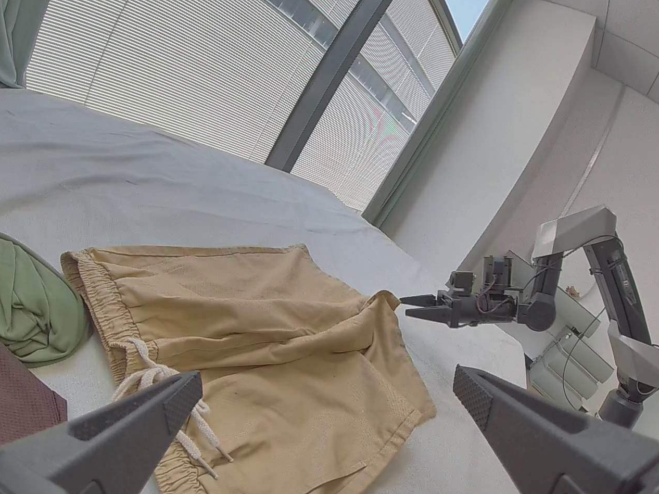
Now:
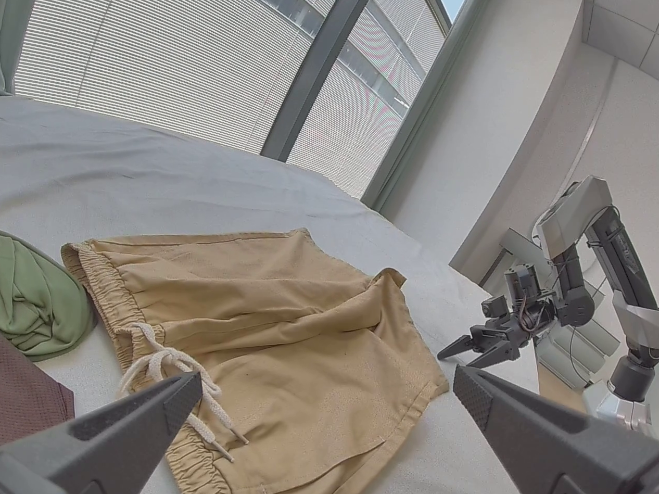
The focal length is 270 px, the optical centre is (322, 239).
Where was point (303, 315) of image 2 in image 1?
[295, 336]
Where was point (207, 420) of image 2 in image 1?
[194, 436]
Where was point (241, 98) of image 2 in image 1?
[250, 107]
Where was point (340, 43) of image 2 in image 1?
[352, 56]
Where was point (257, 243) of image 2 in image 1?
[255, 258]
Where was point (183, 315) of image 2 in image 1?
[176, 332]
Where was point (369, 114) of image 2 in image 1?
[376, 127]
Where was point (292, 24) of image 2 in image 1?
[305, 34]
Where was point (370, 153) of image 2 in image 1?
[374, 168]
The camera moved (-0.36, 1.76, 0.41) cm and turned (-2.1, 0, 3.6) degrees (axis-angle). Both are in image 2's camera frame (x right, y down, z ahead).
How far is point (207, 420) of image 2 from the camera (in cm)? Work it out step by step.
Same point in image 1: (194, 436)
Lens distortion: too large to triangulate
Estimated depth: about 17.2 cm
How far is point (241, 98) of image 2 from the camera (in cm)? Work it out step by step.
Same point in image 1: (250, 107)
Lens distortion: too large to triangulate
Estimated depth: about 125.6 cm
